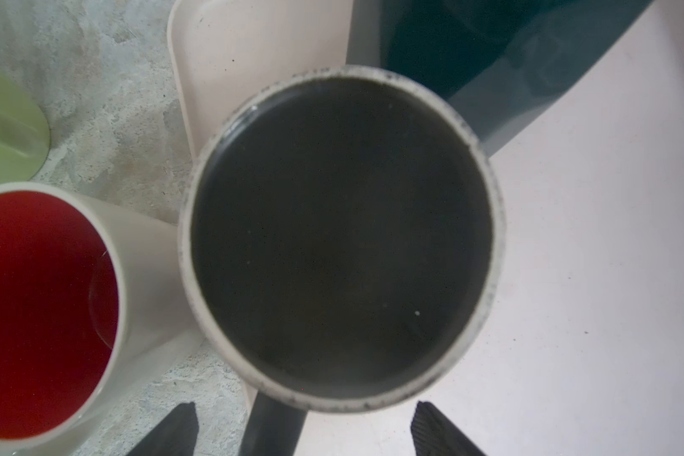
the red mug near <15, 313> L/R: left
